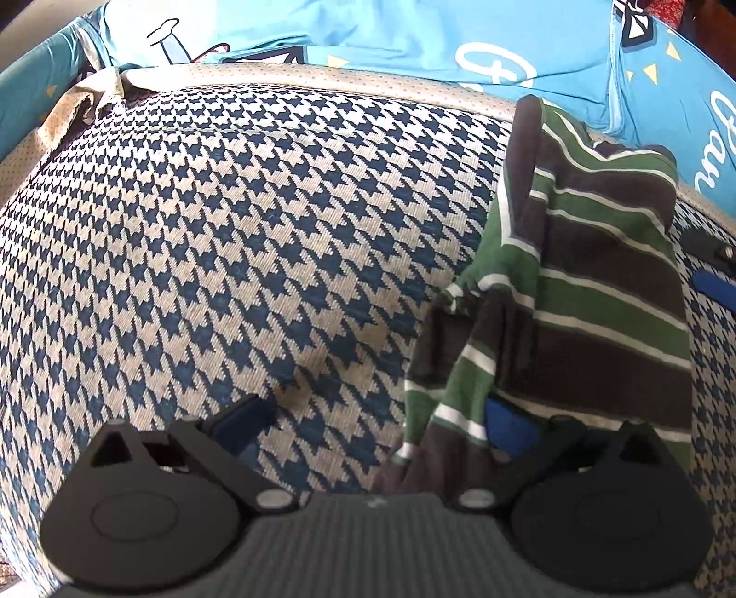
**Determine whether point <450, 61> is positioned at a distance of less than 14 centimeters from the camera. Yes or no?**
No.

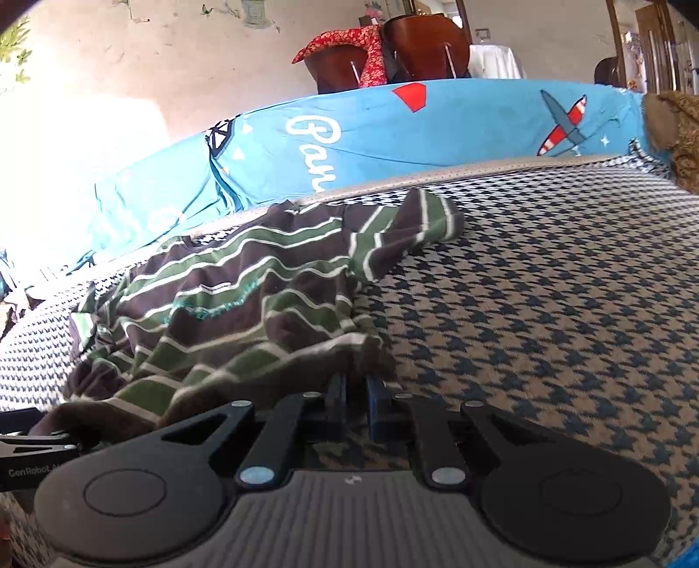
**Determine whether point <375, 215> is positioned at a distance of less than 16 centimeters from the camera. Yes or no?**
No.

